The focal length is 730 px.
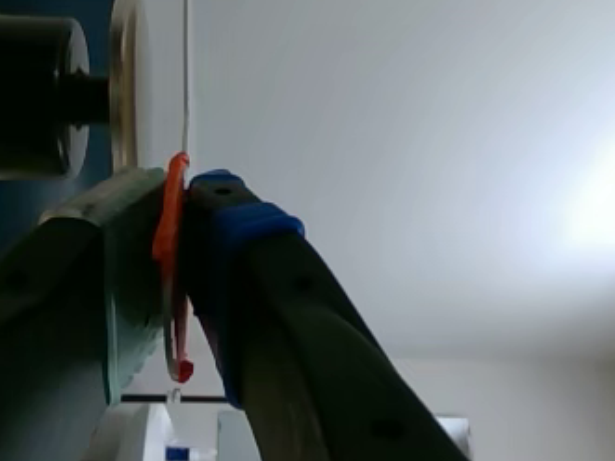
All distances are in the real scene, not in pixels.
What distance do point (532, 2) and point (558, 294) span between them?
1.157 m

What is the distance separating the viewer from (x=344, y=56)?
126.1 cm

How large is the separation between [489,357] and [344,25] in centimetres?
167.5

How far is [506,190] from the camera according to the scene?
5.403 ft

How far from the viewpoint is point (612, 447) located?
251.0cm

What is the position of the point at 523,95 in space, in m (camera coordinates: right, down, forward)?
(0.397, -0.252, 1.366)

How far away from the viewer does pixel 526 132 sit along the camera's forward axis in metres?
1.466

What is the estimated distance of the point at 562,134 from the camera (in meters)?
1.475

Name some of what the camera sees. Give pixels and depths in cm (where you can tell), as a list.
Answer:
- metal cap [129, 80]: 16.0 cm
- disc [186, 34]

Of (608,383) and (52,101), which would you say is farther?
(608,383)

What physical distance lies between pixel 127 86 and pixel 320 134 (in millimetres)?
1311

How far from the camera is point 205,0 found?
1.137 metres

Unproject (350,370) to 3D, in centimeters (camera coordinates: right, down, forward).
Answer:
(0.4, 1.4, 7.7)

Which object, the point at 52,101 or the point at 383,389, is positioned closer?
the point at 383,389

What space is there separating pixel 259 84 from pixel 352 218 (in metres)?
0.526

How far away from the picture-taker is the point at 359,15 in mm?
1180

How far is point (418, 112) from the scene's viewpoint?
1405 mm

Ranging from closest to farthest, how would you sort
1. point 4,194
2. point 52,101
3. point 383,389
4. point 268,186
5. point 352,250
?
point 383,389
point 52,101
point 4,194
point 268,186
point 352,250
